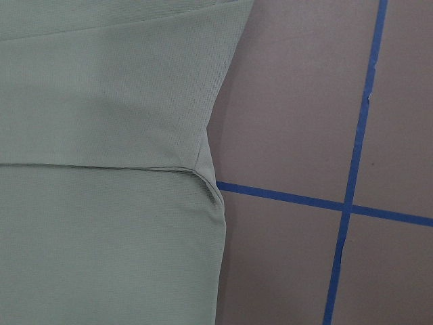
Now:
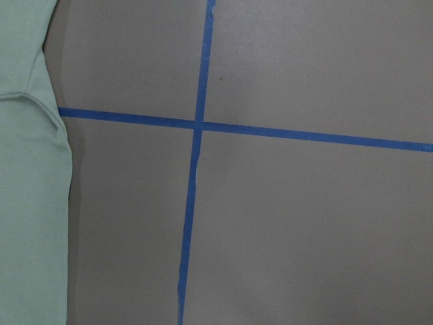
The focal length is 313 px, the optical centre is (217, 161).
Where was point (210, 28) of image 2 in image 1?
[365, 114]
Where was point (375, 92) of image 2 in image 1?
out of view
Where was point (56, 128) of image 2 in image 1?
[214, 202]
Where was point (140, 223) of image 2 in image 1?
[284, 299]
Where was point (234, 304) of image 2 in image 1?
out of view
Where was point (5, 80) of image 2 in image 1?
[170, 154]
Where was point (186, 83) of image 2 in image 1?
[338, 166]
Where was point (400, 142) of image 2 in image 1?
out of view
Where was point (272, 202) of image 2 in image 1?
[415, 290]
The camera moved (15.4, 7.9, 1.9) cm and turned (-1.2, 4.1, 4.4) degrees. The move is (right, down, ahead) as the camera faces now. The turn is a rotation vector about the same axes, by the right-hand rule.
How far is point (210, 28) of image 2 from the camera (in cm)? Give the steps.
In image 1: (365, 114)
Lens distortion: small
Without the rotation = (365, 114) rotated by (1.2, -4.1, -4.4) degrees = (335, 99)
Disparity in x = 335 - 210 = 125 px
Pixels from centre = 335 - 217 = 118 px
Depth = (focal length × move right - pixels from centre × move ahead) / disparity = (313 × 15.4 - 118 × 1.9) / 125 = (4820.2 - 224.2) / 125 = 4596 / 125 = 36.8 cm
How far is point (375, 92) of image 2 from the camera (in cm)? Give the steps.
In image 1: out of view, so can't triangulate
Depth ≈ 37.8 cm
